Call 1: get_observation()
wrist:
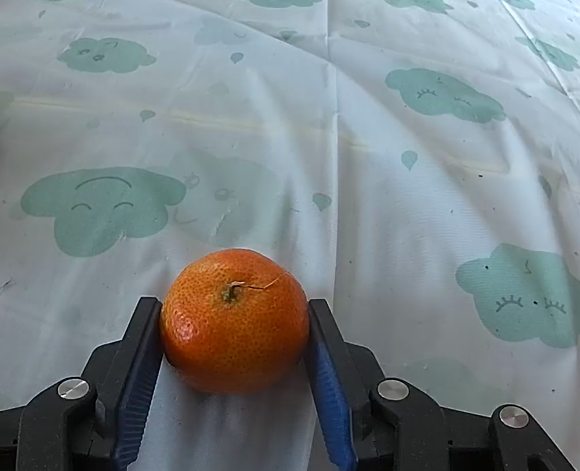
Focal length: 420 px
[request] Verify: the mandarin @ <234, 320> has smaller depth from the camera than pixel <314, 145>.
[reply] yep
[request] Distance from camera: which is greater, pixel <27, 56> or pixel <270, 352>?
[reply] pixel <27, 56>
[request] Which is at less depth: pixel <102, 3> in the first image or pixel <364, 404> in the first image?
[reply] pixel <364, 404> in the first image
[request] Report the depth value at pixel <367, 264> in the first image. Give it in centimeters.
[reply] around 14.8 cm
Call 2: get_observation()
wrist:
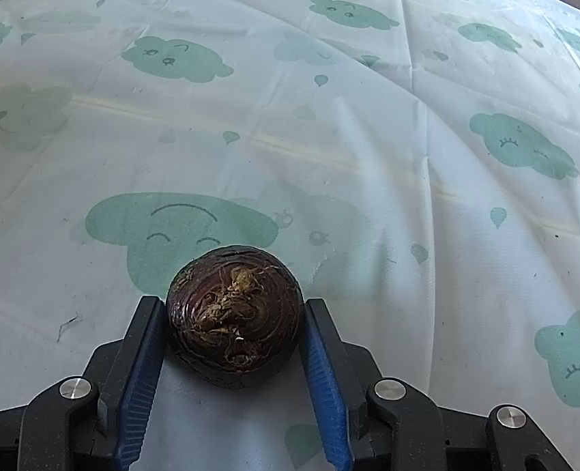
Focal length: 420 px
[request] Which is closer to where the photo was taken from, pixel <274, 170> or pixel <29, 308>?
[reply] pixel <29, 308>
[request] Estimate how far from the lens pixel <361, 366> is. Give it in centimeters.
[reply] around 9.3 cm
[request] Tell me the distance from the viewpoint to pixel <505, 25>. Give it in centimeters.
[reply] around 31.1 cm
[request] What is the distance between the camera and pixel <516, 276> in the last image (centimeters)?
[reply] around 15.2 cm
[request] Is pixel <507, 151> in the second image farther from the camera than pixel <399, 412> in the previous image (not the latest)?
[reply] yep
